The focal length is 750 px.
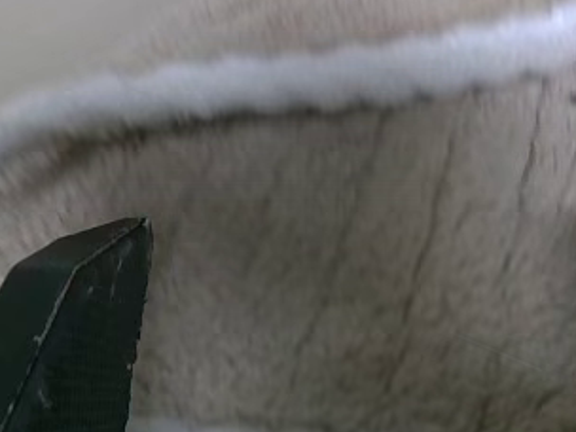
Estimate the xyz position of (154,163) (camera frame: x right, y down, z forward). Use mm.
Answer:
(-19, -7, 105)

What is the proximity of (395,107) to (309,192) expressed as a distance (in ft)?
0.058

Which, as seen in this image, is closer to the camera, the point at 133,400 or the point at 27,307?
the point at 27,307

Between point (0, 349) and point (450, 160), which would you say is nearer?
point (0, 349)

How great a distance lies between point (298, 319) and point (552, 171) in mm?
40

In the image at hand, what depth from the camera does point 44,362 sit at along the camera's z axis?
0.066 m

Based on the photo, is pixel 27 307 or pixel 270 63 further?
pixel 270 63

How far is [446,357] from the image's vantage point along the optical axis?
0.090m

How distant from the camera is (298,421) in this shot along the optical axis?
89 mm

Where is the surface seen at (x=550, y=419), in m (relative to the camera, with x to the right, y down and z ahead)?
(0.030, 0.024, 0.086)

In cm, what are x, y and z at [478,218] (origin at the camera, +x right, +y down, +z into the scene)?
(2.5, 0.0, 9.8)

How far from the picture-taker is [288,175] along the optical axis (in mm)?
103

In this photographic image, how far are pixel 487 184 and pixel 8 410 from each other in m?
0.066

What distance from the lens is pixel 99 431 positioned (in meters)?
0.078

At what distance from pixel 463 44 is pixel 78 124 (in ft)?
0.181

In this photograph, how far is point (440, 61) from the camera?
104mm

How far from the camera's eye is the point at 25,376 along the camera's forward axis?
6.3 centimetres

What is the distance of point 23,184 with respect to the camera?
106 mm

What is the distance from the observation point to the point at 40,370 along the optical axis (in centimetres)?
6.6

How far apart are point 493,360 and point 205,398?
35 mm

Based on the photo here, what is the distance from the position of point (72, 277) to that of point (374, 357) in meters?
0.038
